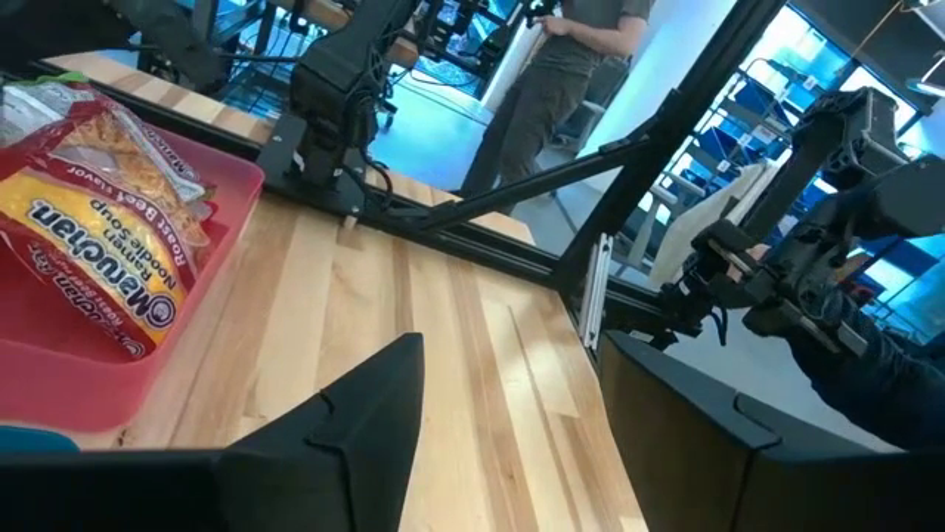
Prompt: Give me the side offset to the snack packet seen at x=104, y=234, measured from the fingertips.
Response: 22.9 centimetres left

Prompt: Estimate how much forward motion is left before the fingertips draw even with the snack packet seen at x=104, y=234.
Response: Roughly 17.1 centimetres

